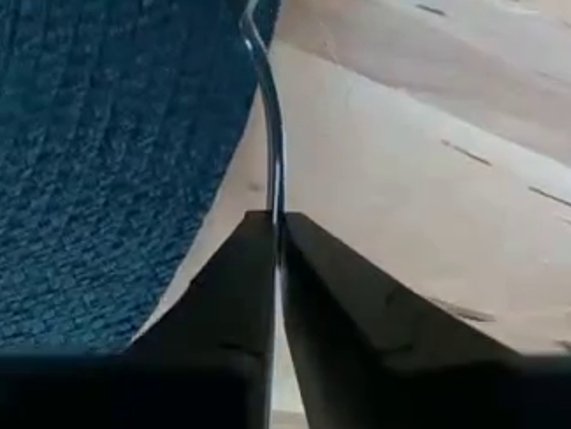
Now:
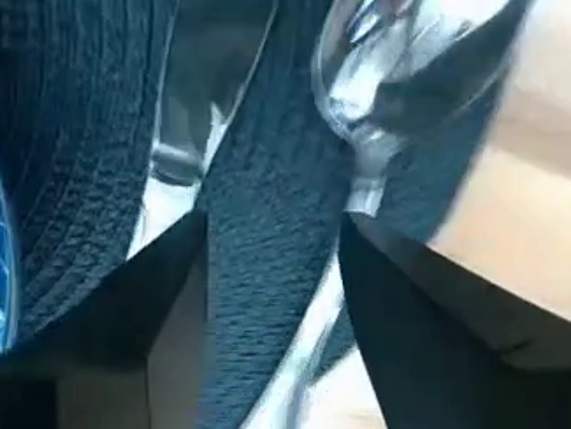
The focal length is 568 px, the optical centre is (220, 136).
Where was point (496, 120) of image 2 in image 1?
[290, 8]
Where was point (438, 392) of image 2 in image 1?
on the gripper
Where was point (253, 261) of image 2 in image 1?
[6, 202]
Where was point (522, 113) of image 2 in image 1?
[318, 0]
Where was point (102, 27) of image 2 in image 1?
out of view
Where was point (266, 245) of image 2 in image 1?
[20, 178]
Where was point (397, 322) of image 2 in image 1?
on the gripper
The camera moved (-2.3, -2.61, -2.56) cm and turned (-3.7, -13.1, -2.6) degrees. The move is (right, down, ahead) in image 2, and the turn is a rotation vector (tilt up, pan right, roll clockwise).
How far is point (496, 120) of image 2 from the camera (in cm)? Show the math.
Match in image 1: (290, 8)
Lens distortion: small
Without the rotation = (290, 8) rotated by (3.7, 13.1, 2.6) degrees = (438, -33)
Disparity in y = -33 - 120 = -153 px
Pixels from centre = -33 - 136 = -169 px
Depth = (focal length * move down - pixels from centre * move ahead) / disparity = (568 * (-2.61) - (-169) * (-2.56)) / (-153) = (-1482.48 - 432.64) / (-153) = -1915.12 / (-153) = 12.5 cm
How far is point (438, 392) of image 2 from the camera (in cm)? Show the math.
Match in image 1: it moves with the camera, so can't triangulate
Depth: about 6.8 cm
